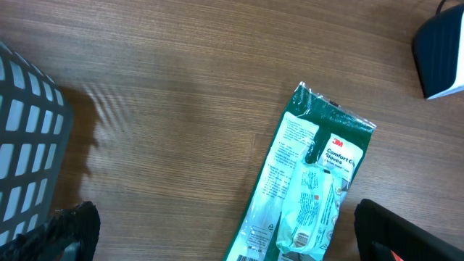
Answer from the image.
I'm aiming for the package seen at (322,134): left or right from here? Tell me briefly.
Going by the photo, right.
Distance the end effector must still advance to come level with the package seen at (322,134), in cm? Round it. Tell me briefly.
About 22 centimeters.
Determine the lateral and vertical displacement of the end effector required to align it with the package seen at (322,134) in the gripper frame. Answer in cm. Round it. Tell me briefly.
The gripper should go 13 centimeters right and 8 centimeters down.
